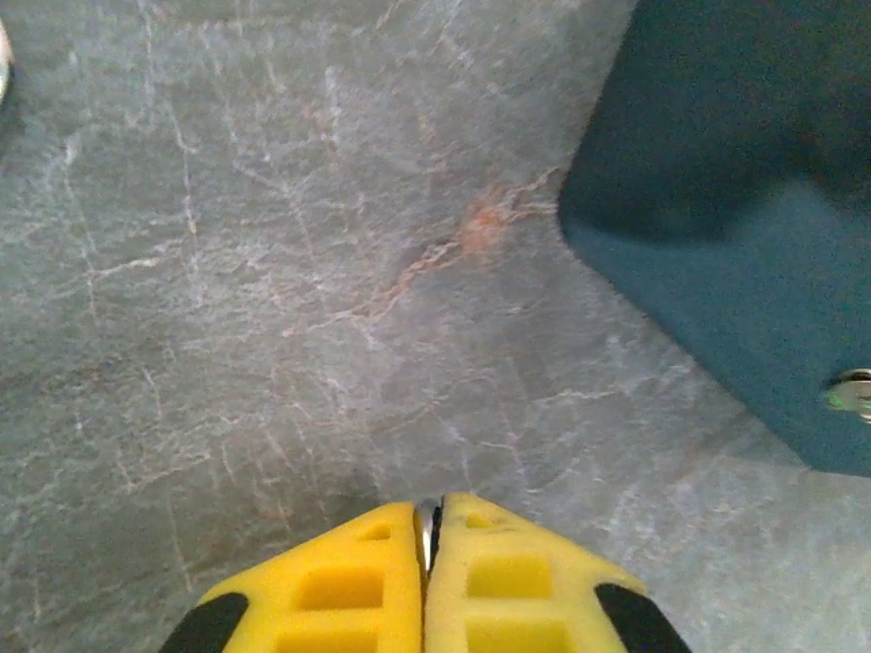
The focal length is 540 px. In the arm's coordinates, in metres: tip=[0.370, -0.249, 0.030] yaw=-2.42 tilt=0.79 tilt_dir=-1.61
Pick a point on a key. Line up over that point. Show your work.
Key: pixel (429, 528)
Where the gripper would land: (388, 507)
Gap right in the image ≈ -0.009 m, after correcting for the viewing angle (in raw pixels, the point is right of the landing spot)
Gap up in the image ≈ 0.004 m
Image right, in the arm's axes = (cos(yaw), sin(yaw)) = (cos(-2.42), sin(-2.42)) = (-0.751, -0.661)
Image up, in the arm's axes = (-sin(yaw), cos(yaw)) = (0.661, -0.751)
Move = gap right · image right + gap up · image up = -0.009 · (-0.751, -0.661) + 0.004 · (0.661, -0.751) = (0.009, 0.003) m
New position = tip + move = (0.370, -0.249) + (0.009, 0.003) = (0.379, -0.246) m
Length of the move = √(0.009² + 0.003²) = 0.009 m
Lined up already (within 0.02 m)? 0.009 < 0.02, so yes
